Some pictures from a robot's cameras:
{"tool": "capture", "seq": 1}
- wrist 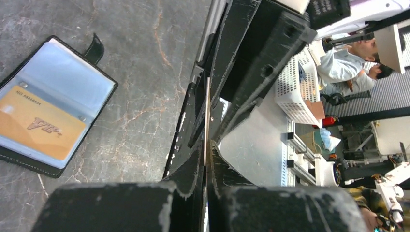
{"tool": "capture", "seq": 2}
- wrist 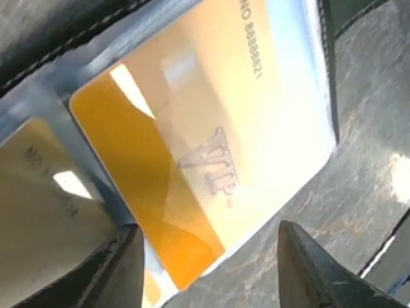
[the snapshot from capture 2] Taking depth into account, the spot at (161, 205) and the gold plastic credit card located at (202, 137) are 2.1 centimeters apart.
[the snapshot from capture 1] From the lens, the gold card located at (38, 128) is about 24.0 centimeters away.
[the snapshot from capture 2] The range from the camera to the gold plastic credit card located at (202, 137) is 14.1 centimeters.
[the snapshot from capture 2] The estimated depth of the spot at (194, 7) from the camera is 12.0 centimeters.
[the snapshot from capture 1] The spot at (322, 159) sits 97.7 centimeters from the camera.
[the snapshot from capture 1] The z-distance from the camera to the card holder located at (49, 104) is 25.3 centimeters.
